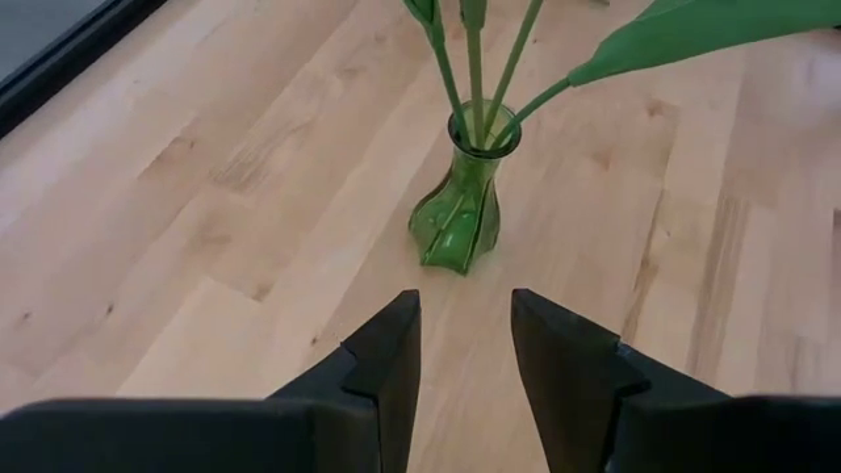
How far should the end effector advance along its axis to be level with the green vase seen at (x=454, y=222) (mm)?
about 163 mm

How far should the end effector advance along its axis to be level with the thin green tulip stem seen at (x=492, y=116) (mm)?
about 119 mm

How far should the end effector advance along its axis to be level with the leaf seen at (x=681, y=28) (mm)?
about 61 mm

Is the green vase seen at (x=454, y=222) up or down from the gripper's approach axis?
down

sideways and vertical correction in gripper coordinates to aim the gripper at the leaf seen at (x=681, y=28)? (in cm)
right 8 cm; up 7 cm

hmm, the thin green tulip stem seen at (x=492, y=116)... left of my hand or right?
right

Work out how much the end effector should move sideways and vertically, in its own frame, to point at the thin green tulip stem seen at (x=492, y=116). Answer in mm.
right 23 mm; up 41 mm

